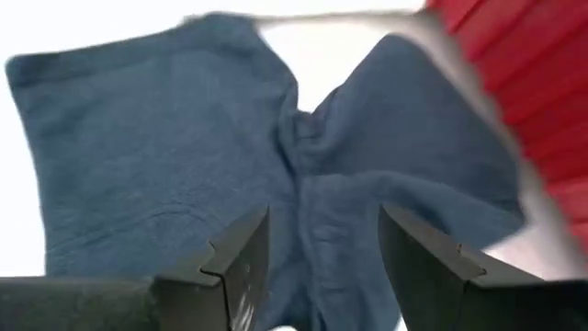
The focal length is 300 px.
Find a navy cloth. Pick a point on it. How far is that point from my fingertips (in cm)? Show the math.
Where the fingertips would meet: at (324, 217), depth ≈ 10.9 cm
Navy cloth: at (175, 141), depth ≈ 21.9 cm
Forward = object depth − fingertip depth = 21.9 − 10.9 = 11.0 cm
Right of the fingertips ≈ -9.9 cm
Down from the fingertips ≈ -3.7 cm
Straight-line distance = √(forward² + right² + down²) = √(11.0² + (-9.9)² + (-3.7)²) = 15.3 cm
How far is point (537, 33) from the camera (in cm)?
21.3
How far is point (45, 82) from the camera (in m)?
0.216
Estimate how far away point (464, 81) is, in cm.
28.0
